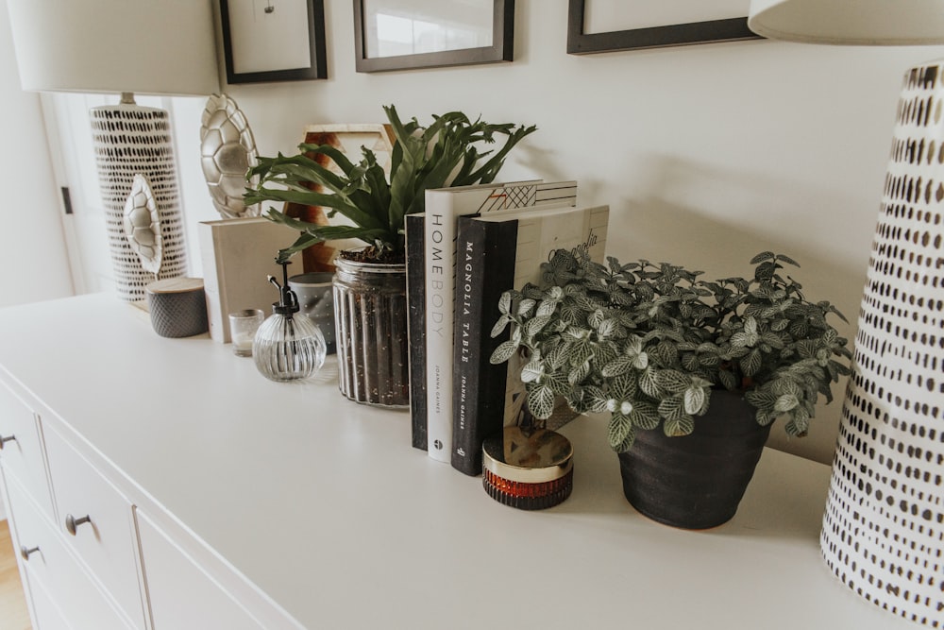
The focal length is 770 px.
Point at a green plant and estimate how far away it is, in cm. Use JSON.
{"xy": [669, 344], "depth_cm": 60.8}
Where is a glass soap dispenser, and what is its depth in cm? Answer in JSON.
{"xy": [288, 339], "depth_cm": 94.8}
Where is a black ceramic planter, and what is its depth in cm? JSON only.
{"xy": [695, 466], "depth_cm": 63.1}
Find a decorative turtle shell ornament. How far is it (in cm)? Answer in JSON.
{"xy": [227, 155], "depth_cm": 122.5}
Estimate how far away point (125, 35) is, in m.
1.184
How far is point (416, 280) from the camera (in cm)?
76.9
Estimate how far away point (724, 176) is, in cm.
81.1
